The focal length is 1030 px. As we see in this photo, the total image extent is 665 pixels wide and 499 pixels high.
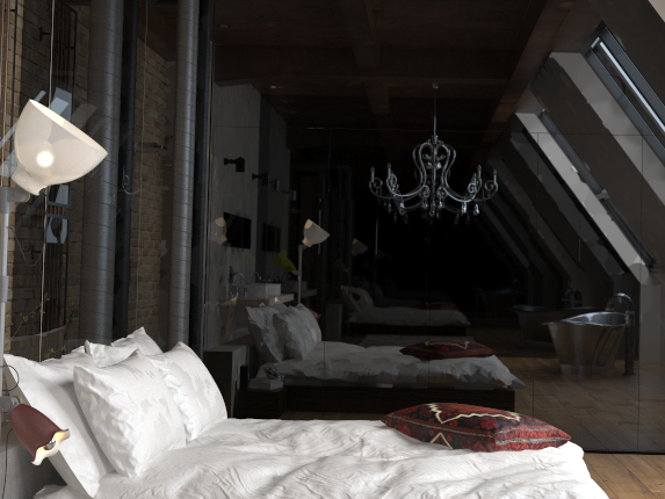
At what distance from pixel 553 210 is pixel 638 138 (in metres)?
0.71

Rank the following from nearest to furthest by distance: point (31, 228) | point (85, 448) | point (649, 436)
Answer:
point (85, 448) < point (31, 228) < point (649, 436)

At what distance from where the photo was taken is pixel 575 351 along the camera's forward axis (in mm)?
6402

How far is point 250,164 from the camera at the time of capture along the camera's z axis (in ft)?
21.7

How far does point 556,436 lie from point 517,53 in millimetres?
3026

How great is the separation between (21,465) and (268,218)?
318cm

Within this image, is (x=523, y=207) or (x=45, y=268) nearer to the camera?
(x=45, y=268)

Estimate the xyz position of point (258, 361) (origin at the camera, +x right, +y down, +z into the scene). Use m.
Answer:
(-0.46, 0.71, 6.57)

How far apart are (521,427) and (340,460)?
0.81m

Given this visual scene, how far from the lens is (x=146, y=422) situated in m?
3.63

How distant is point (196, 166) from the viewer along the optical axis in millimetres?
6634

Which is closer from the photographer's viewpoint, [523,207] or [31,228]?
[31,228]

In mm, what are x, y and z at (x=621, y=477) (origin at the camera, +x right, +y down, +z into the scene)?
(1589, 1255, 5589)

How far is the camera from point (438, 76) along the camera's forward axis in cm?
651

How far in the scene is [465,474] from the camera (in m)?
3.73

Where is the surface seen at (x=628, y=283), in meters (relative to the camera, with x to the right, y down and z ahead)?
(1.86, 0.22, 6.38)

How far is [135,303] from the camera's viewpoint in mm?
5703

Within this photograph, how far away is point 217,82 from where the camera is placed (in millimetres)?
6629

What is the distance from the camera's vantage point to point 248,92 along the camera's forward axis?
6.61 metres

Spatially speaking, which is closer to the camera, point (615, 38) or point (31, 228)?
point (31, 228)

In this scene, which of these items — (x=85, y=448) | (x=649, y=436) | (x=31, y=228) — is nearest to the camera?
(x=85, y=448)

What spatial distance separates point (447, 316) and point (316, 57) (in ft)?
6.06

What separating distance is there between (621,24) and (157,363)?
381 cm
